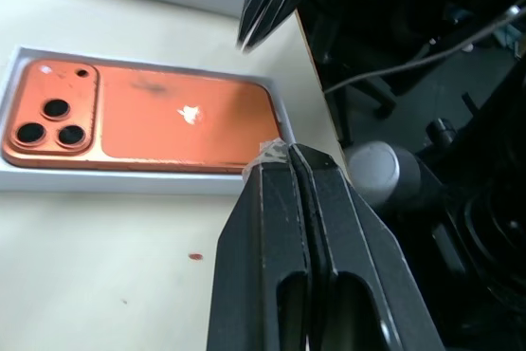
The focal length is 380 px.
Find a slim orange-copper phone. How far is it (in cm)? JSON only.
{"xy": [81, 116], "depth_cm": 21.5}
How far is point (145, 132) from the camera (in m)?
0.225
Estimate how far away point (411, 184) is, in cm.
40.7
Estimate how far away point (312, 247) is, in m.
0.063
